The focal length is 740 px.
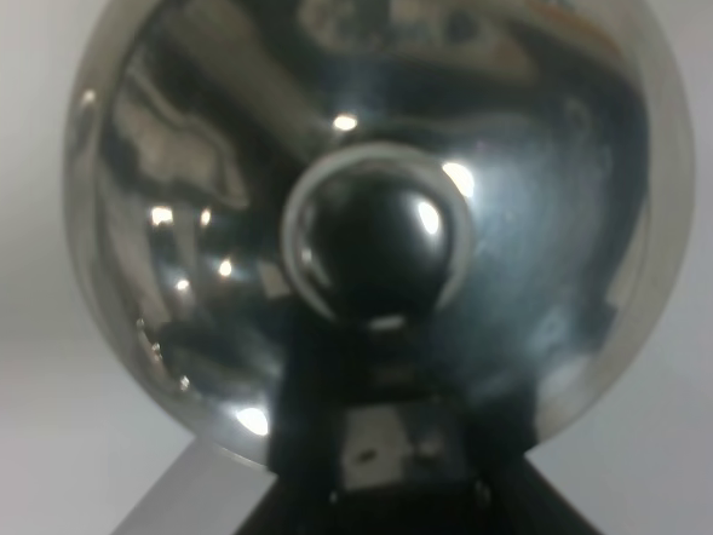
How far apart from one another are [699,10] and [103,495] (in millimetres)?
323

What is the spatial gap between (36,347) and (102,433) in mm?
71

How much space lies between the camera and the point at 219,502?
0.379 metres

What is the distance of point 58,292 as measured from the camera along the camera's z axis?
247mm

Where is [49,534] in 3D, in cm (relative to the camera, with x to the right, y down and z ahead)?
(-14.5, 12.6, 35.5)

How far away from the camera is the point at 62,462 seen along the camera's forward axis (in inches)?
12.49

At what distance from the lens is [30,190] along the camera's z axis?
0.213 meters

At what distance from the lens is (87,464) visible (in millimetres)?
328

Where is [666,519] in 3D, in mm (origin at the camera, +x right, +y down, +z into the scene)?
(134, 109, 320)

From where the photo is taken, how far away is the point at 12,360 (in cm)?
25.8

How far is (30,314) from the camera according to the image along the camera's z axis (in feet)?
0.810

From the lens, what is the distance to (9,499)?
0.318 m

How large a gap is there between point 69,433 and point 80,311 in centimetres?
7.3

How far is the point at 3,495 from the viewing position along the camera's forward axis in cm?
31.4

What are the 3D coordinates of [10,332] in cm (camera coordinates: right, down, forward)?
(-11.4, 2.1, 24.8)

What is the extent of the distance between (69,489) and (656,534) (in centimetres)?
26.0
